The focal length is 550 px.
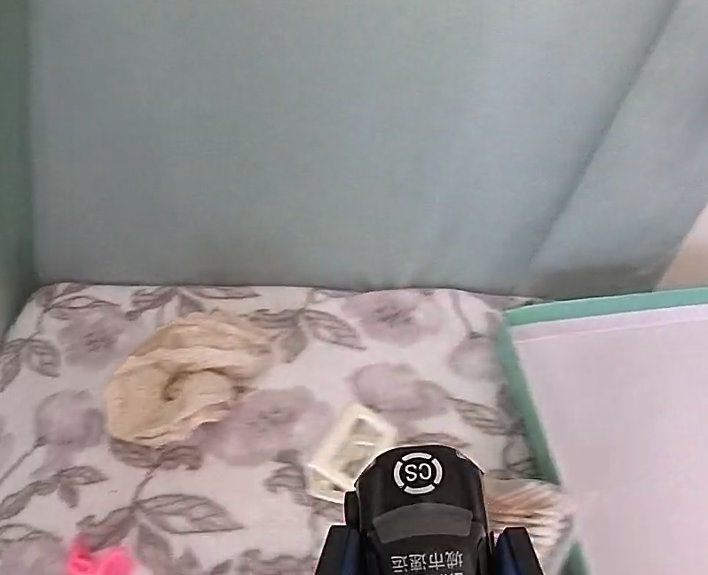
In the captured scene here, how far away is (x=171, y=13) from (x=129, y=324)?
22.8 centimetres

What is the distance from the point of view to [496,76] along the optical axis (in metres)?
0.31

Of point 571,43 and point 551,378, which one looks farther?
point 551,378

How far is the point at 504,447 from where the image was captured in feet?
1.04

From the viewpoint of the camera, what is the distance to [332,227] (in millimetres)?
391

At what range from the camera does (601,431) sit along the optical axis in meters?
0.31

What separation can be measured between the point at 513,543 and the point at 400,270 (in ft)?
1.07

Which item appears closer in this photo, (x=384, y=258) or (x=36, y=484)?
(x=36, y=484)

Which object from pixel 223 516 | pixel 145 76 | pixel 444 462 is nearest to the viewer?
pixel 444 462

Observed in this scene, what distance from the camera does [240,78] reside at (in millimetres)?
312

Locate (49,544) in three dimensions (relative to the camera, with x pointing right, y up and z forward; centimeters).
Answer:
(-18.0, -13.3, 25.1)

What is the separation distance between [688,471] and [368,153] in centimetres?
29.0

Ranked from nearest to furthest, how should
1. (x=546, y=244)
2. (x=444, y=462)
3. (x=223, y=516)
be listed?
(x=444, y=462) < (x=223, y=516) < (x=546, y=244)

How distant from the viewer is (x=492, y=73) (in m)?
0.31

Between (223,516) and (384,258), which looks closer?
(223,516)

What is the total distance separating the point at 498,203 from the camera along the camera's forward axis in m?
0.37

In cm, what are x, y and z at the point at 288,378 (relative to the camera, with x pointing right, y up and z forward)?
(-4.4, -6.0, 35.9)

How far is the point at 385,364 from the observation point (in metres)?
0.37

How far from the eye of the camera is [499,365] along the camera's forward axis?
375mm

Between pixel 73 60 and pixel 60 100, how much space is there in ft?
0.10

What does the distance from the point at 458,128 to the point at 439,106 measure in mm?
19

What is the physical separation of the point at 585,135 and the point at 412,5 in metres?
0.14

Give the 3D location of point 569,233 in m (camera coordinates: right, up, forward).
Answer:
(0.157, 0.044, 0.383)
